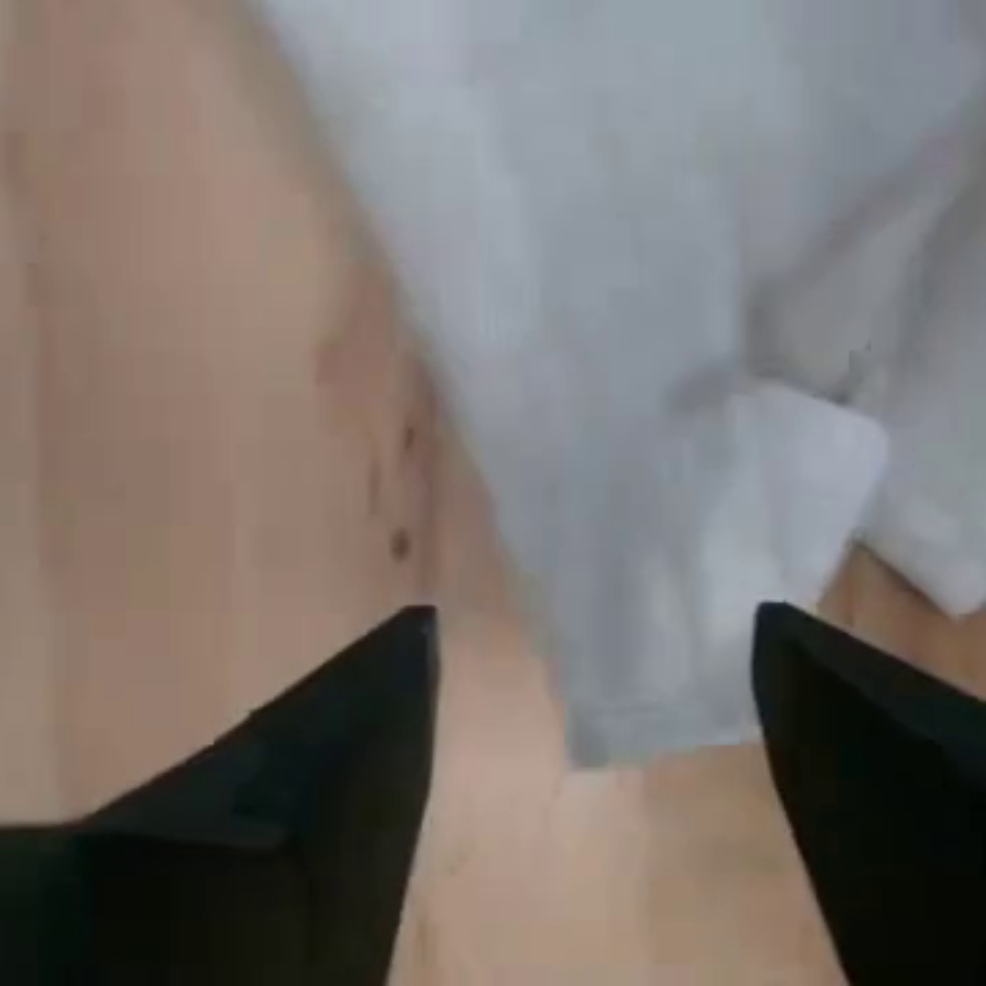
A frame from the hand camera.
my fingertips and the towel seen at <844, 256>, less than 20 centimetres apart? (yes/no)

Yes

